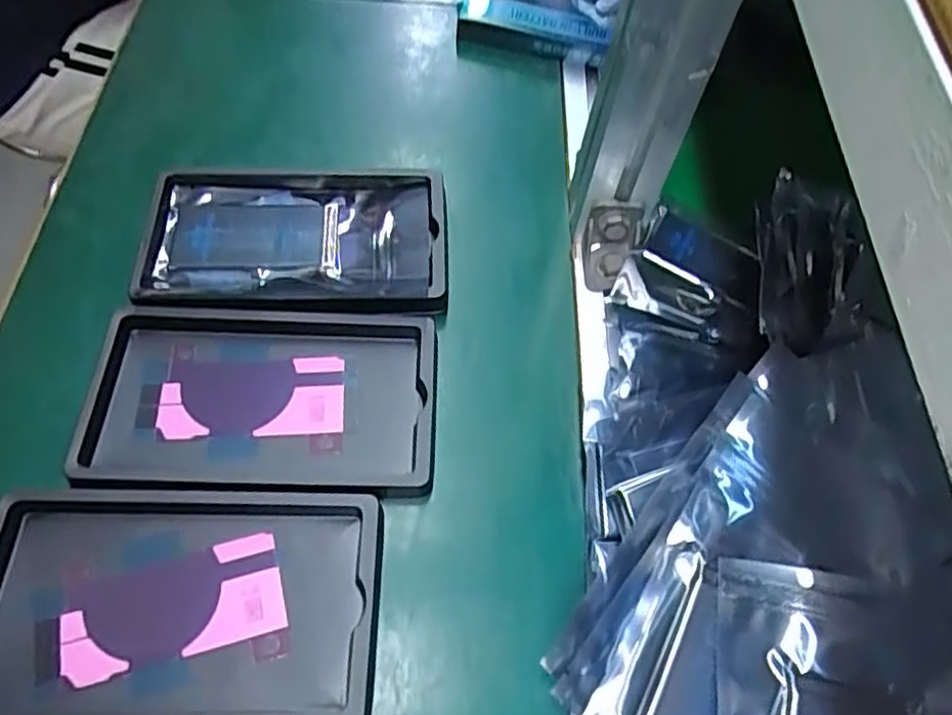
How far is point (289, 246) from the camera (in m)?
0.369
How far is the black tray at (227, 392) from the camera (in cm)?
33.2
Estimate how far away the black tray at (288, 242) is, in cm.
37.7
